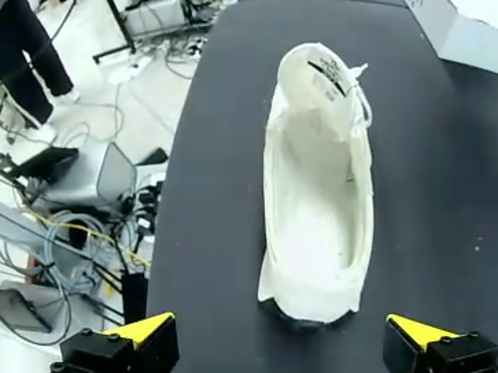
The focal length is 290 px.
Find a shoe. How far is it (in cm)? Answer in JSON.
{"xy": [339, 236], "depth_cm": 25.4}
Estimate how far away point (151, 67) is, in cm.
149.0
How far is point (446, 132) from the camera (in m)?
0.327
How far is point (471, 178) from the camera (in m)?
0.301
